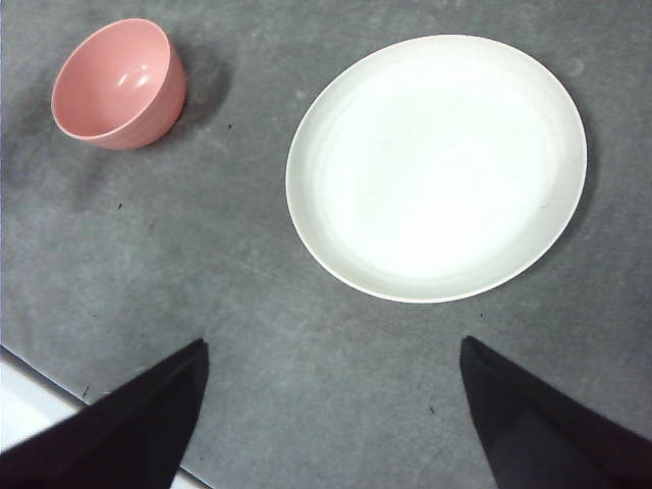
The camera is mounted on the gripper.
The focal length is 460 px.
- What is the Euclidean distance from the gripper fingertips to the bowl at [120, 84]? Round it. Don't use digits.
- Forty-two centimetres
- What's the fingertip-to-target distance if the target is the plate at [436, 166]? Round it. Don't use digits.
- Twenty-four centimetres
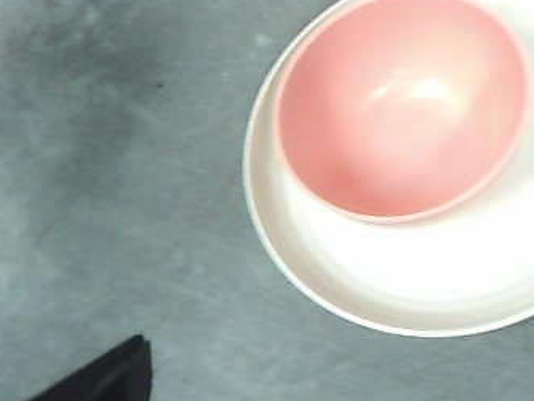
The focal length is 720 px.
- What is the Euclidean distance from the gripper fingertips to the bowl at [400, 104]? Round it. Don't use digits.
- Twenty-nine centimetres
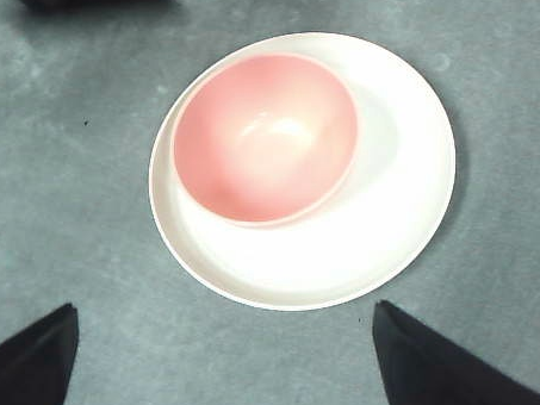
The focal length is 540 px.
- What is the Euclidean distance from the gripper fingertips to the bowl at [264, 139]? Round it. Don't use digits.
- Twenty-nine centimetres
